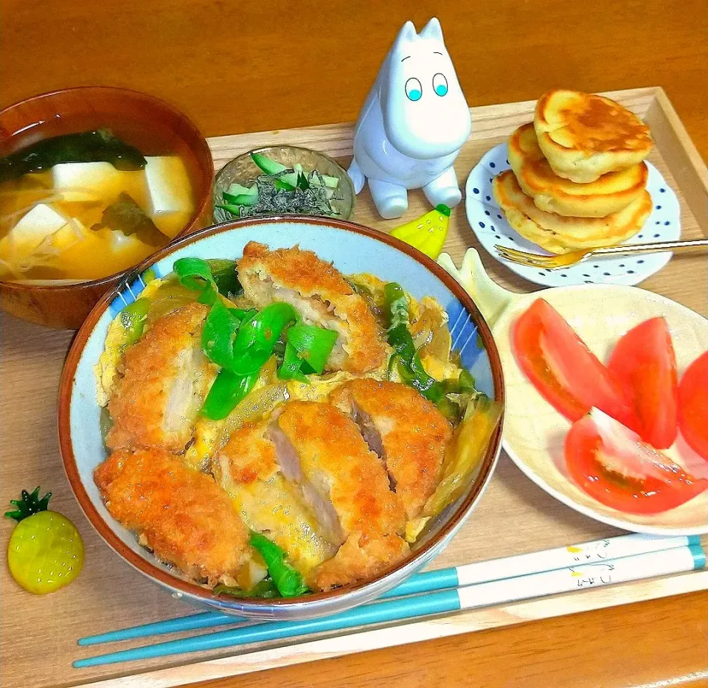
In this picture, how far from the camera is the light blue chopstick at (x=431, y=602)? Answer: 0.337 metres.
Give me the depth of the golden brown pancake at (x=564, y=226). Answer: 0.432 metres.
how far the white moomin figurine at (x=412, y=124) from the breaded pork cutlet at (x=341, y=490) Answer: 0.165 metres.
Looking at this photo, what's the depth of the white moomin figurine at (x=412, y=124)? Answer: 0.392 metres.
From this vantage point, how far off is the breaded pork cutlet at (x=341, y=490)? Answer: 0.303 metres.
